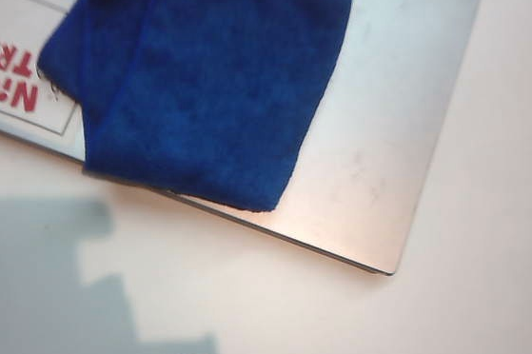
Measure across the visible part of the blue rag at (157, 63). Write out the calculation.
Actual span ~ 16.6 cm
Edge pixels: (51, 37), (318, 102)
Apparent span = sqrt((318 - 51)**2 + (102 - 37)**2) = 275 px
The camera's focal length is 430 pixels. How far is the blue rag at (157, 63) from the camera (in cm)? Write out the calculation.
Distance from the camera = focal length * actual span / apparent span = 430 * 16.6 / 275 = 26.0 cm
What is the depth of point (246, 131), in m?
0.262
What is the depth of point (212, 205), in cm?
28.0
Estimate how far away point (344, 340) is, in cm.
29.6
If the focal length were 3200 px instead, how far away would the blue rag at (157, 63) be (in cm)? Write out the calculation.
Distance from the camera = focal length * actual span / apparent span = 3200 * 16.6 / 275 = 193.2 cm
